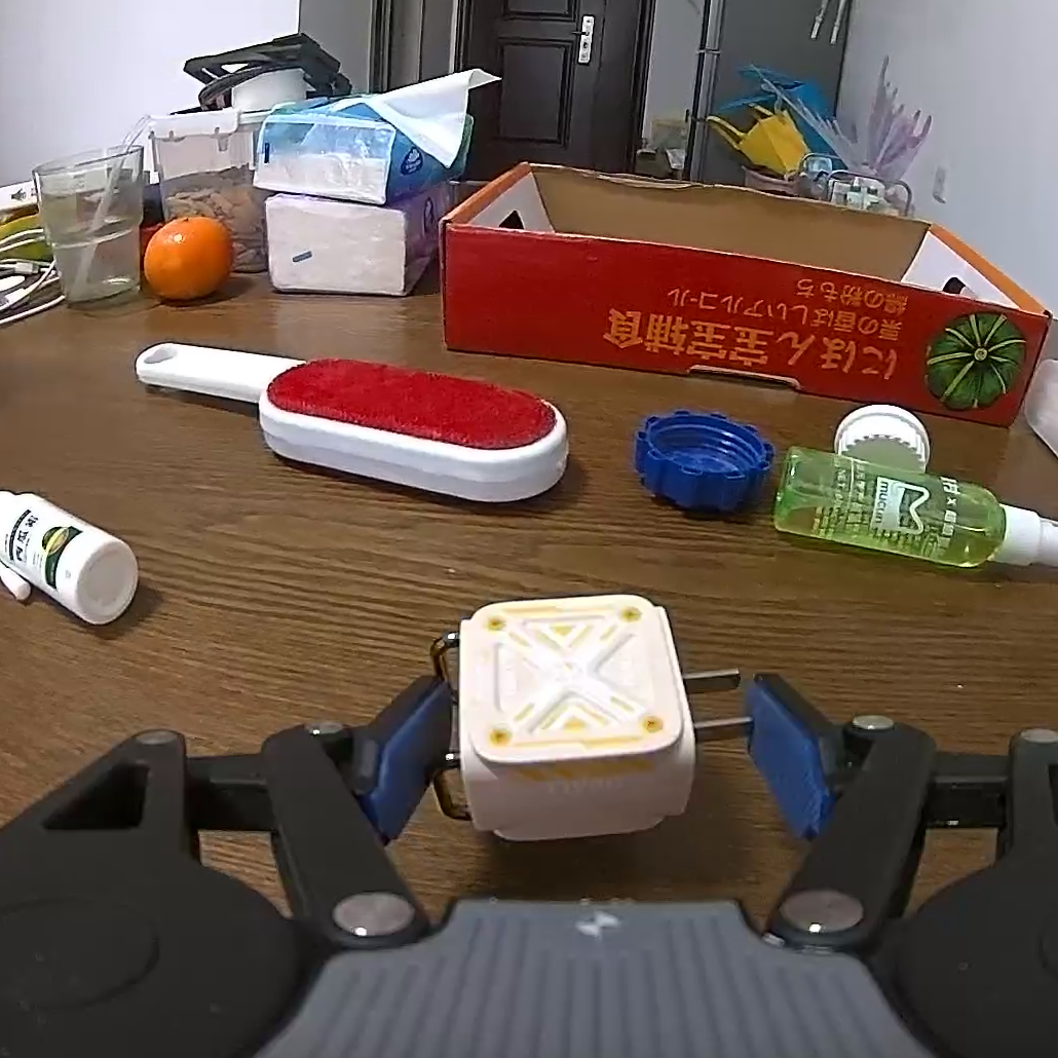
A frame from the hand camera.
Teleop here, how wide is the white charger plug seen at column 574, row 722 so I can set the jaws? About 4.1 centimetres
